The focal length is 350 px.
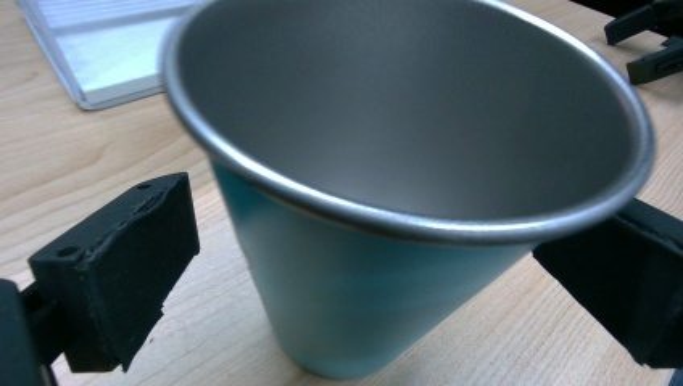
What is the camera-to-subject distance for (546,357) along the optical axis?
14.8cm

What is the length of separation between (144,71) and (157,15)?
0.267 ft

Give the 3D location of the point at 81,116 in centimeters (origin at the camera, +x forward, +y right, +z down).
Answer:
(21.4, -16.0, -4.7)

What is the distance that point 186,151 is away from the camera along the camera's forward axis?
0.668 feet

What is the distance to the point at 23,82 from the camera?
228mm

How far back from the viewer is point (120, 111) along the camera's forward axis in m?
0.22

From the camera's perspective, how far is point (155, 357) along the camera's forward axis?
5.14 inches

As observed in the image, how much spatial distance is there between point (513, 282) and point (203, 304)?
0.14m

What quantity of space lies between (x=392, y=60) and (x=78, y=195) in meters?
0.17

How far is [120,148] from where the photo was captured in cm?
19.9

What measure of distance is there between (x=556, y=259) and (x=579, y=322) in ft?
0.36

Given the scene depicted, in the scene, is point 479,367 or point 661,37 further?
point 661,37

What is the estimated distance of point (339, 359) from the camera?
10.6 cm

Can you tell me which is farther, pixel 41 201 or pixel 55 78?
pixel 55 78

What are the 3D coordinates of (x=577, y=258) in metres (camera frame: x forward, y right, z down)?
(0.074, 0.050, 0.014)

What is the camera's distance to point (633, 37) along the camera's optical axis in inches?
15.98

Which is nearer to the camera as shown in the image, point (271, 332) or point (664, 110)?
point (271, 332)

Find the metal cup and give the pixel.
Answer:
(403,161)
